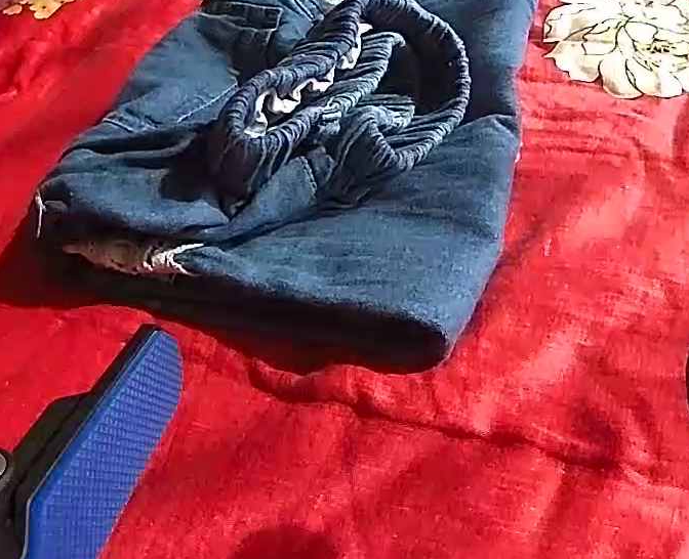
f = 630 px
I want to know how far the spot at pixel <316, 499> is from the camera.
18.3 centimeters
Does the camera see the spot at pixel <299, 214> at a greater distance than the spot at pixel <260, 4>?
no
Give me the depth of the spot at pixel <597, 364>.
18.6 centimeters
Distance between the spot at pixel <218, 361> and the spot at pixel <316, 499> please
6.3 centimeters
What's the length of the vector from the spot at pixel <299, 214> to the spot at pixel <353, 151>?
3.4 centimeters
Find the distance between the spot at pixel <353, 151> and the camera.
22.3 centimeters
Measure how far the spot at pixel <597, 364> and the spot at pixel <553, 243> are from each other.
4.9 centimeters
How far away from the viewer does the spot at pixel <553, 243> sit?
21.3 centimeters
